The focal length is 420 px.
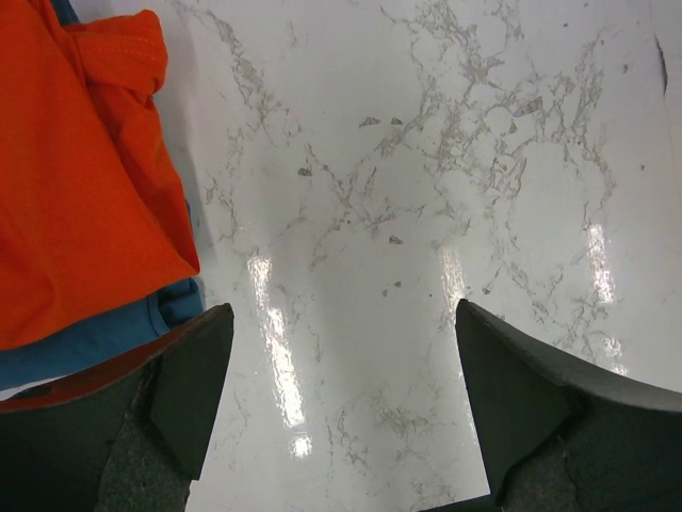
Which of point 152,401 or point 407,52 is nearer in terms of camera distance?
point 152,401

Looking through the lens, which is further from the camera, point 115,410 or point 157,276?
point 157,276

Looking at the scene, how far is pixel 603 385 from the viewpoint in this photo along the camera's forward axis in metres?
0.079

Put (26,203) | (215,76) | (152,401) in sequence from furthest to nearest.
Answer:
1. (215,76)
2. (26,203)
3. (152,401)

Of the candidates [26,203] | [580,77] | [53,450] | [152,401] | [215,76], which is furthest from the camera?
[580,77]

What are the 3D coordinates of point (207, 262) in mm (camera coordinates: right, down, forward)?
(-104, 4, 312)

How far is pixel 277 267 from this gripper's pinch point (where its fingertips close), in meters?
0.174

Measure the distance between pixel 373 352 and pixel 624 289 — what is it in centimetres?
21.2

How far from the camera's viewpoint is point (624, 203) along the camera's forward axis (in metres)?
0.334

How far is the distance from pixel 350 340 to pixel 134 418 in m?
0.248

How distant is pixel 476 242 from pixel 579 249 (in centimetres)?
8.5

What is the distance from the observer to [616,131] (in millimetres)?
330

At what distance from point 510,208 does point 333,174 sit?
0.465ft

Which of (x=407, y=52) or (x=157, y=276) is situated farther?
(x=407, y=52)

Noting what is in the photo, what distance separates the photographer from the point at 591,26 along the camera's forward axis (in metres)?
0.326

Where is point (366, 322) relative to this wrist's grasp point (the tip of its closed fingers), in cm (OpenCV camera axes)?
(1.6, 3.1, 17.3)

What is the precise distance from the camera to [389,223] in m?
0.321

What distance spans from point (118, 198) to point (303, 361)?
17.0 centimetres

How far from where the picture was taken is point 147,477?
3.41 inches

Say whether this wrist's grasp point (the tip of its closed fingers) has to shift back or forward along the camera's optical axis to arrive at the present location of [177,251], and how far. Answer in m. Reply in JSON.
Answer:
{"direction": "forward", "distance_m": 0.124}

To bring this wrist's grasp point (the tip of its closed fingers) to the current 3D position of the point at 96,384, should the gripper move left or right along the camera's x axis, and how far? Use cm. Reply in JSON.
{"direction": "left", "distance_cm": 4.4}

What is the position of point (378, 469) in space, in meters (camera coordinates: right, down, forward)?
(0.025, 0.168, 0.329)

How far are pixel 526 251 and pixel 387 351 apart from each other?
0.136m

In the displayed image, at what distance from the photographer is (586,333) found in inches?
13.25

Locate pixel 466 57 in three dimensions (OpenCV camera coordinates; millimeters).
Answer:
(92, -155, 320)

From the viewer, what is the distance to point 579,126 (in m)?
0.328

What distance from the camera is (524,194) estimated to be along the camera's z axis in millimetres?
328
